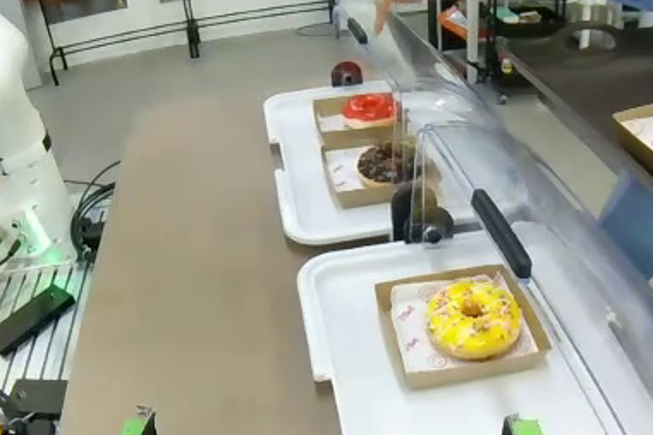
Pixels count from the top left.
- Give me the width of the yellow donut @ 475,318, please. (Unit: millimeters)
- I'd estimate 92 millimeters.
